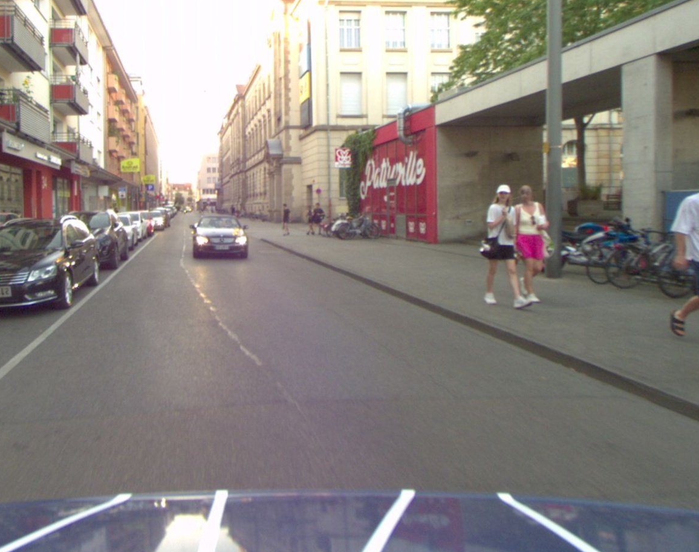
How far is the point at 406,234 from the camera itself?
23.4 metres

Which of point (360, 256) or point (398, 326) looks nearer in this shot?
point (398, 326)

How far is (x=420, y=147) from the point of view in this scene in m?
21.7

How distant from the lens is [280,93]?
1883 inches

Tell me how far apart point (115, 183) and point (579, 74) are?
3893 centimetres

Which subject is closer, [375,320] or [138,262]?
[375,320]

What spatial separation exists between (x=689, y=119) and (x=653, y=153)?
4.62 ft

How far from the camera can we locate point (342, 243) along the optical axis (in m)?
22.6

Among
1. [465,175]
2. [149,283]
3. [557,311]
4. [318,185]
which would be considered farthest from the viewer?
[318,185]

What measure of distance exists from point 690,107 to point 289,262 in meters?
9.94

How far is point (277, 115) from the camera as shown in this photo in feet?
160

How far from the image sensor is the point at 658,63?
11.5 m

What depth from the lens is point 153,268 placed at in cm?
1465

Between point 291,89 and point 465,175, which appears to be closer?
point 465,175

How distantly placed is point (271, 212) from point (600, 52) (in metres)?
38.6

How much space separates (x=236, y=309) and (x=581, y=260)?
23.6 ft

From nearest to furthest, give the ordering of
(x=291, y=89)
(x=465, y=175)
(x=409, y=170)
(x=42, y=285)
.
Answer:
1. (x=42, y=285)
2. (x=465, y=175)
3. (x=409, y=170)
4. (x=291, y=89)

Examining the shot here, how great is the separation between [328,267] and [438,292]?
4660 mm

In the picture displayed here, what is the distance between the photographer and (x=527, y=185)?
70.1ft

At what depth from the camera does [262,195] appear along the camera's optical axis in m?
62.9

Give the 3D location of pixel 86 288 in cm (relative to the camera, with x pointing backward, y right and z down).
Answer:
(-1039, -536, 30)

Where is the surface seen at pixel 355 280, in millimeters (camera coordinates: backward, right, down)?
(-12663, -4, 75)

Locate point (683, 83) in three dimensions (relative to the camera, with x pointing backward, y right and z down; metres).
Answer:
(-12.31, 6.34, -3.86)
